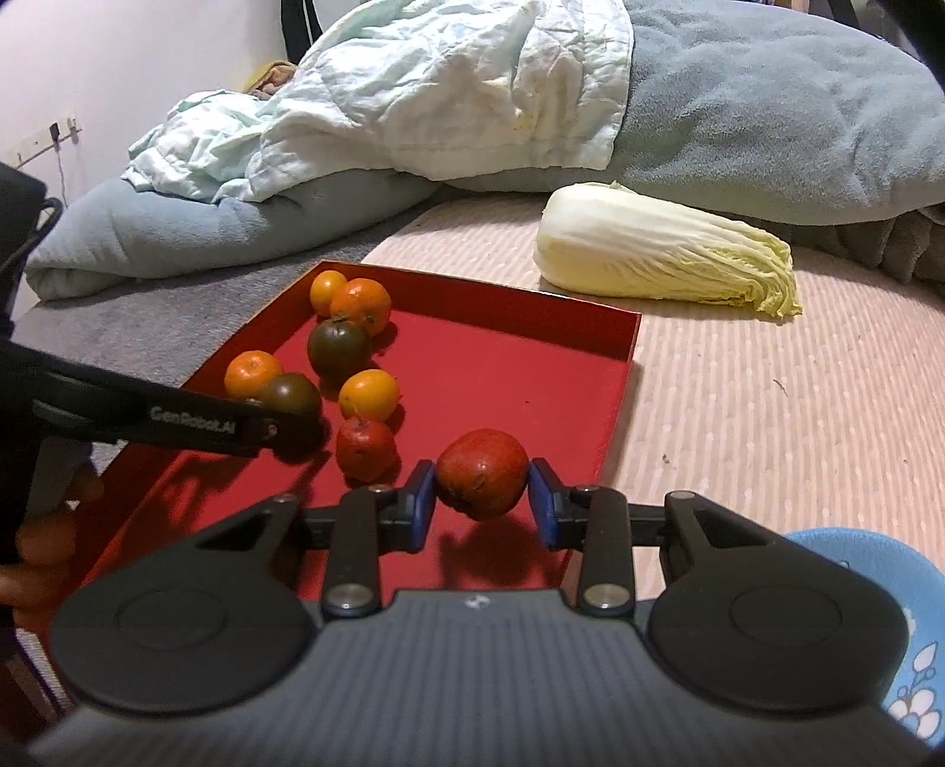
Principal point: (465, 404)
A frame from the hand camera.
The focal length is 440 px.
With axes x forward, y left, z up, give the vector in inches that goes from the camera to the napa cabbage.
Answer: (10.6, -4.8, 2.9)
